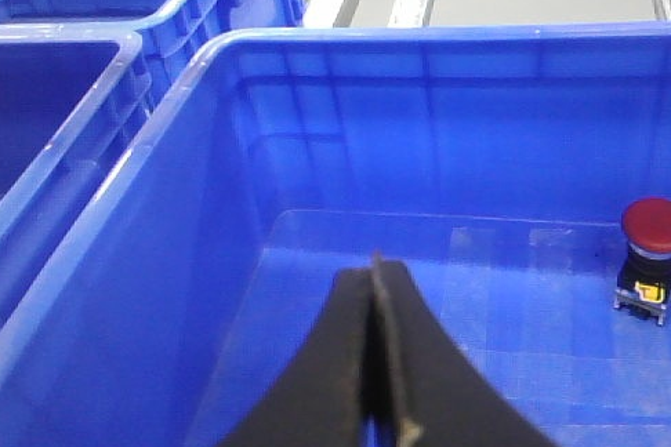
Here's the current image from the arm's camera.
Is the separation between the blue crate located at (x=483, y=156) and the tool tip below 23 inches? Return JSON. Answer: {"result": true}
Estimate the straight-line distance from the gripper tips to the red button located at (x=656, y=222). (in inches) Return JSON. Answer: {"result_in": 12.6}
